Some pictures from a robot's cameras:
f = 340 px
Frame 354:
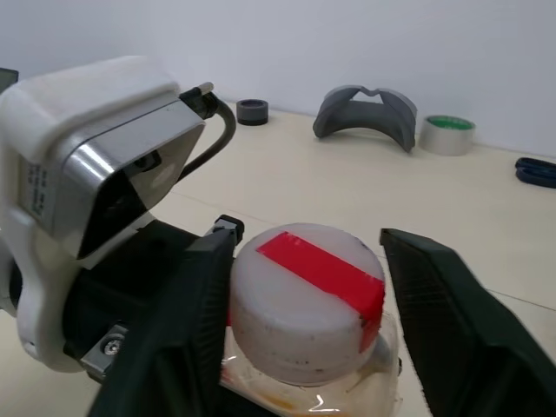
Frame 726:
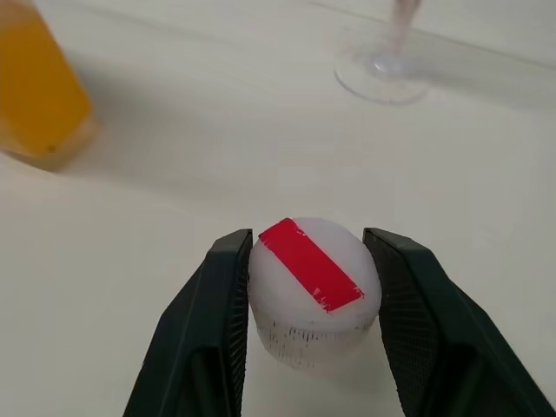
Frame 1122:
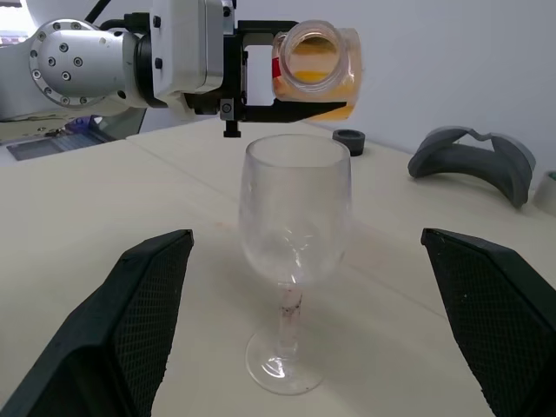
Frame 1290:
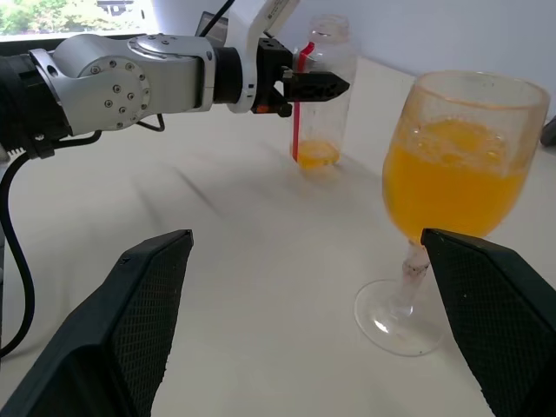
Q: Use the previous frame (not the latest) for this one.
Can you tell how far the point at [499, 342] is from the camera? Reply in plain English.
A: 6.9 cm from the camera.
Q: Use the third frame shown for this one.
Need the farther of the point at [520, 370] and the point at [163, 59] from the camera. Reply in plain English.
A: That's the point at [163, 59].
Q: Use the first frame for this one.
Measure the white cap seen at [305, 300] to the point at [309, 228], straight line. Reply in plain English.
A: ~2.5 cm
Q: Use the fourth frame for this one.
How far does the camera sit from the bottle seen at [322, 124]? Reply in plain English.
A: Around 37.2 cm.
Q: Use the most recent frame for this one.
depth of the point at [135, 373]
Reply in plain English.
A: Estimated at 6.4 cm.
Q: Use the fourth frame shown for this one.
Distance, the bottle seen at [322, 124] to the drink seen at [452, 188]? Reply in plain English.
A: Approximately 22.9 cm.
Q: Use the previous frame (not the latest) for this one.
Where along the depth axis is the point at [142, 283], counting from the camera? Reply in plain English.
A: About 6.8 cm.
